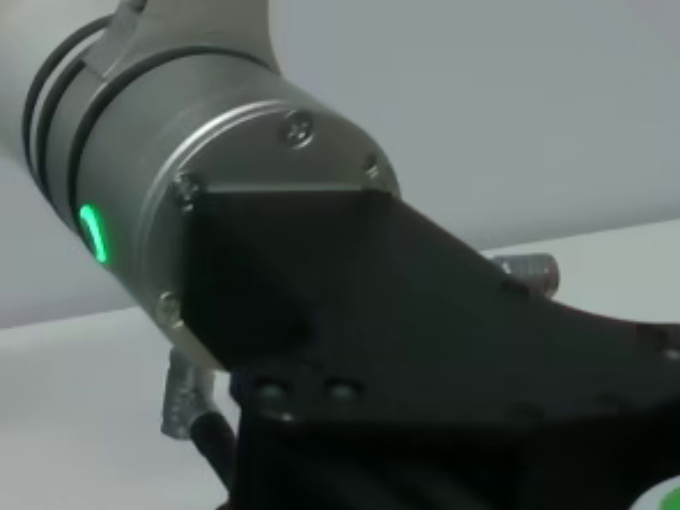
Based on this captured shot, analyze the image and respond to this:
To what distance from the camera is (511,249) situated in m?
0.791

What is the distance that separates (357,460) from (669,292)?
570 mm

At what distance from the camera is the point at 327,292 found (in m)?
0.209

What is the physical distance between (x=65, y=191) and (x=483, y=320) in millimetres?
107

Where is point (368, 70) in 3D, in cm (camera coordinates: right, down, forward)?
(1.5, -10.1, 75.2)

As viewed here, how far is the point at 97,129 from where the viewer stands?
0.269m

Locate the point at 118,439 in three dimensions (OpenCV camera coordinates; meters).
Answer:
(-0.100, 0.083, 0.641)

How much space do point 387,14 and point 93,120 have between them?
485 mm

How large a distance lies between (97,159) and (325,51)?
489 mm

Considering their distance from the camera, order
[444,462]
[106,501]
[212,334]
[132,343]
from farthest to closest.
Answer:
1. [132,343]
2. [106,501]
3. [212,334]
4. [444,462]

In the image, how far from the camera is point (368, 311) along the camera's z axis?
204 millimetres

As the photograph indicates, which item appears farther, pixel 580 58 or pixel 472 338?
pixel 580 58

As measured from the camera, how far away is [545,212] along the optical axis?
0.804 metres

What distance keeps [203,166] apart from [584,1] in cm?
54.7

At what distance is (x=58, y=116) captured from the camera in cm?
28.6

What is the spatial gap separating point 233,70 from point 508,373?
104 millimetres

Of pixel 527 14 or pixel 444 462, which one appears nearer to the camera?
pixel 444 462

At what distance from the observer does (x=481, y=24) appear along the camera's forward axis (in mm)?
750

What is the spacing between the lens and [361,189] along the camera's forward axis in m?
0.258

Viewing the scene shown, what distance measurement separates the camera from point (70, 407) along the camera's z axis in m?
0.677

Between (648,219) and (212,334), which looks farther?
(648,219)

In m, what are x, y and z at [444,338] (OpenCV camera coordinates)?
(0.015, 0.012, 0.196)

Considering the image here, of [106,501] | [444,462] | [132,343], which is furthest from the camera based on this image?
[132,343]
